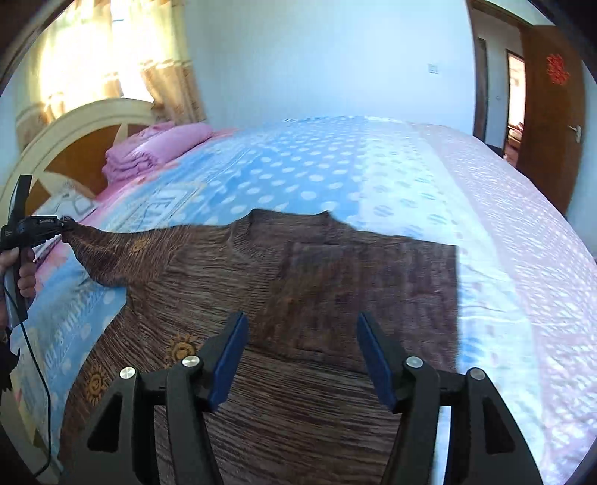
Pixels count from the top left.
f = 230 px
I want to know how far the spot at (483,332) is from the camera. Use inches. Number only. 6.6
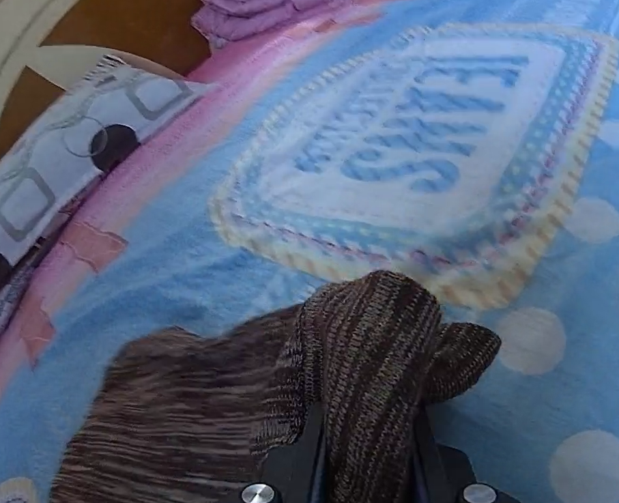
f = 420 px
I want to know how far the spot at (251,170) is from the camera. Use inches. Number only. 14.1
